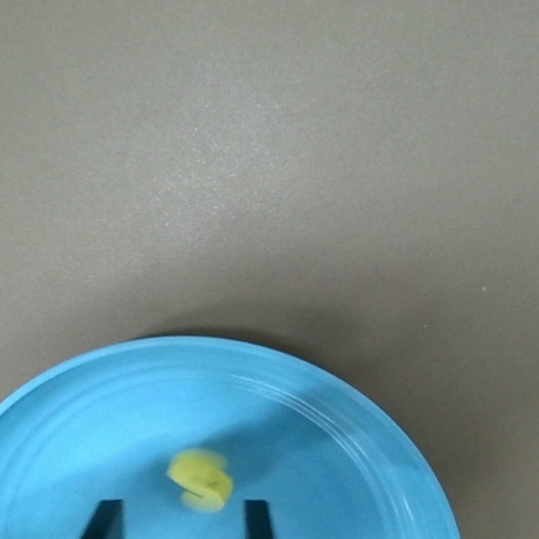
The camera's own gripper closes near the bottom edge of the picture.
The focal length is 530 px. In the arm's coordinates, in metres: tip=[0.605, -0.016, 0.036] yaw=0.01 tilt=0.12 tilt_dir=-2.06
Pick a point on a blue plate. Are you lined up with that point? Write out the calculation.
Blue plate: at (91, 432)
Spot straight below the gripper: (192, 479)
Offset right in the image ≈ -0.039 m
Offset up in the image ≈ 0.016 m
Image right, in the arm's axes = (cos(yaw), sin(yaw)) = (cos(0.01), sin(0.01)) = (1.000, 0.010)
Image up, in the arm's axes = (-sin(yaw), cos(yaw)) = (-0.010, 1.000)
Move = offset right × image right + offset up × image up = -0.039 × (1.000, 0.010) + 0.016 × (-0.010, 1.000) = (-0.039, 0.016) m
Goal = tip + move = (0.605, -0.016) + (-0.039, 0.016) = (0.566, 0.000) m
Distance to move = √((-0.039)² + 0.016²) = 0.042 m
Lined up (within 0.02 m)? 0.042 ≥ 0.02, so no
